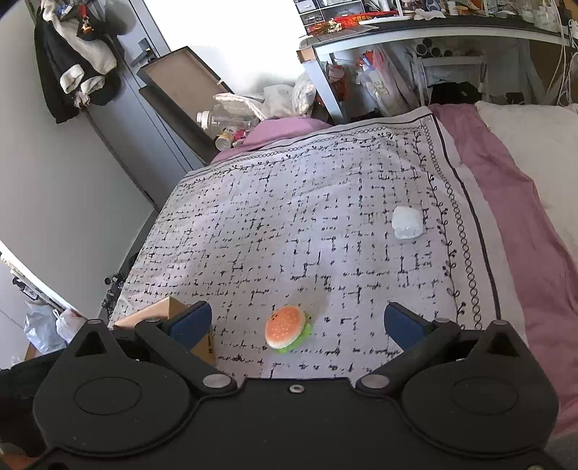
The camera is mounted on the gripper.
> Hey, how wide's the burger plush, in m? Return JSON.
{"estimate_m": 0.057}
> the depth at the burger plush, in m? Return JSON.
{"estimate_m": 0.304}
